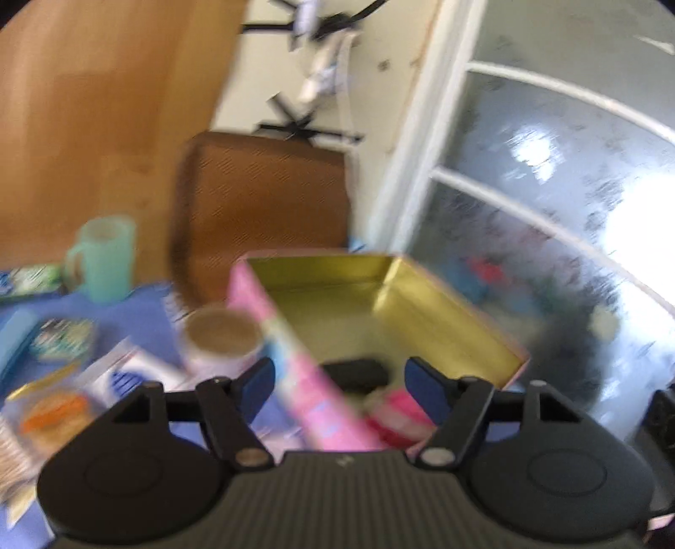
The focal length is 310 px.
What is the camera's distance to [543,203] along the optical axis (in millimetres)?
481

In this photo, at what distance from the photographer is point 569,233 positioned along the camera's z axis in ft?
1.477

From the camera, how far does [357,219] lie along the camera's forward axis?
71.4 centimetres

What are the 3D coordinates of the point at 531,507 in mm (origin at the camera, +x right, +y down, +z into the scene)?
(34, 39, 39)

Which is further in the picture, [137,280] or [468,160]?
[468,160]

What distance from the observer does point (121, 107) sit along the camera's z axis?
0.971 ft

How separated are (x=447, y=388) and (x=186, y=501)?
0.291 feet

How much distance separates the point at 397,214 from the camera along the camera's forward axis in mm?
725

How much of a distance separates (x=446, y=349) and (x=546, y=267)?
0.836ft

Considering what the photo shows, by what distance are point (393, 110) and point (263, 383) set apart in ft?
2.193

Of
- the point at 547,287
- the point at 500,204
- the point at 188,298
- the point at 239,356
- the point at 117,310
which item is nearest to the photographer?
the point at 239,356

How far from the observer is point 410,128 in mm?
622

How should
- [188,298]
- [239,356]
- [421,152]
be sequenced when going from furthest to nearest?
[421,152], [188,298], [239,356]

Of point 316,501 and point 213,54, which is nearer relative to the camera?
point 316,501

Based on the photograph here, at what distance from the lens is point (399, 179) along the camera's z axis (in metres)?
0.677

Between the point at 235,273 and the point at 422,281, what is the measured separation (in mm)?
308

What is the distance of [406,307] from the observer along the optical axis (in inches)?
21.51

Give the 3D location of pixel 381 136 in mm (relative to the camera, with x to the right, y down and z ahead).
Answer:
(81, -335, 631)

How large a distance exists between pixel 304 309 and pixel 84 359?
0.988 ft

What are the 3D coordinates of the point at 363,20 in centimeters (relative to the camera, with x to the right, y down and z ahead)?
(3.6, -51.6, 43.7)

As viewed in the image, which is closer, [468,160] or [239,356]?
[239,356]

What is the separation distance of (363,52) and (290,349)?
1.838 ft

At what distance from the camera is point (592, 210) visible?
1.342 ft
